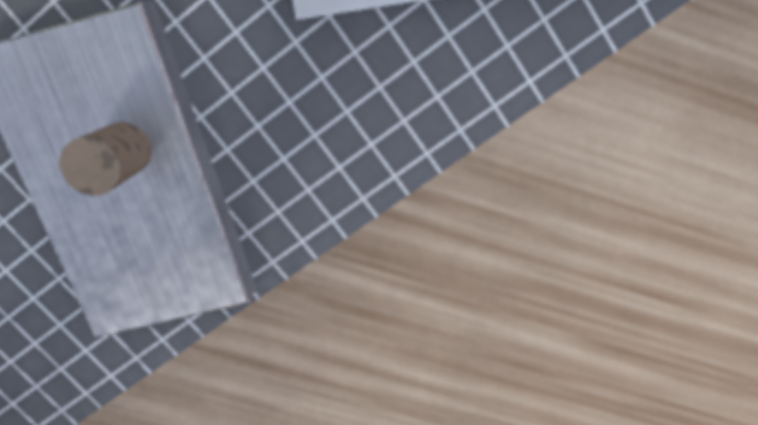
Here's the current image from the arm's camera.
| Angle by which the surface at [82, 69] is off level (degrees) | 0 |
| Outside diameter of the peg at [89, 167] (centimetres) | 1.0 |
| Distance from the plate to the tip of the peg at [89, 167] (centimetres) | 1.5 |
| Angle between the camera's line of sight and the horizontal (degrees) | 73 |
